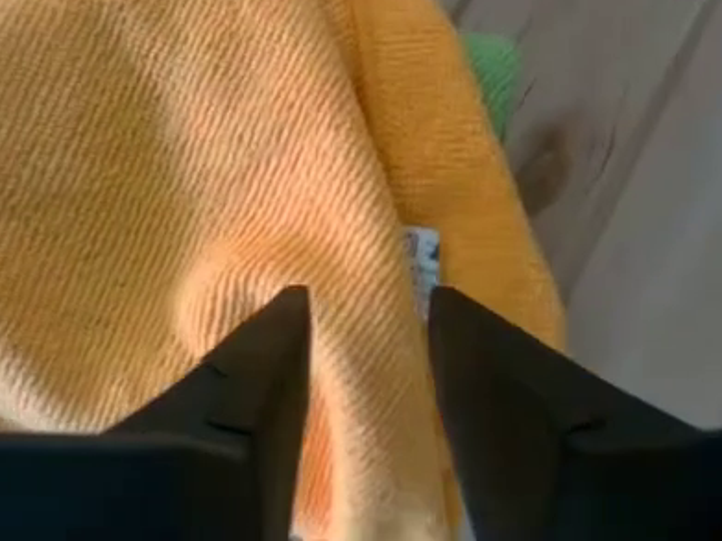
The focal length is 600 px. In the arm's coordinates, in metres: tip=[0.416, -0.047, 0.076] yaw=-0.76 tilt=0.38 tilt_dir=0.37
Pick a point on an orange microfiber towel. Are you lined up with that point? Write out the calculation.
Orange microfiber towel: at (156, 135)
Where the gripper would land: (356, 303)
Offset right in the picture ≈ -0.043 m
Offset up in the picture ≈ 0.038 m
Picture right, in the arm's axes = (cos(yaw), sin(yaw)) = (cos(-0.76), sin(-0.76)) = (0.725, -0.689)
Picture up, in the arm's axes = (-sin(yaw), cos(yaw)) = (0.689, 0.725)
Move = offset right · picture right + offset up · picture up = -0.043 · (0.725, -0.689) + 0.038 · (0.689, 0.725) = (-0.005, 0.057) m
Target = tip + move = (0.416, -0.047) + (-0.005, 0.057) = (0.411, 0.010) m
Distance to move = √((-0.005)² + 0.057²) = 0.057 m
Lined up (within 0.02 m)? 0.057 ≥ 0.02, so no
